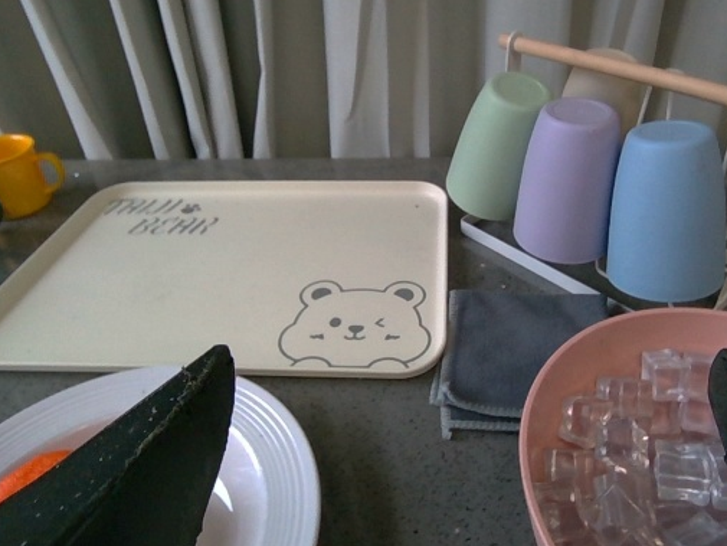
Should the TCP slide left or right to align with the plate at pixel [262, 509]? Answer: Left.
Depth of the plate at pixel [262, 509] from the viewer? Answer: 299 millimeters.
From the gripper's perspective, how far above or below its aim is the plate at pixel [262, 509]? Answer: 205 millimeters down.
